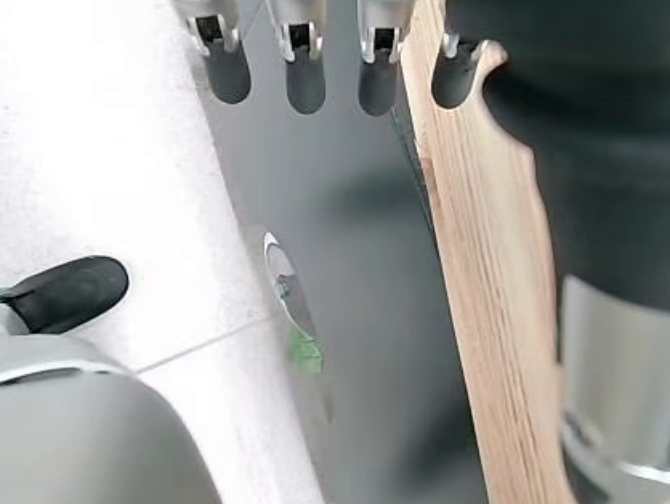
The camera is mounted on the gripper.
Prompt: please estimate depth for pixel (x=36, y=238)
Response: 0.616 m

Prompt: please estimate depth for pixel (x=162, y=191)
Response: 0.655 m

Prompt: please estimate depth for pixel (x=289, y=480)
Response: 0.665 m

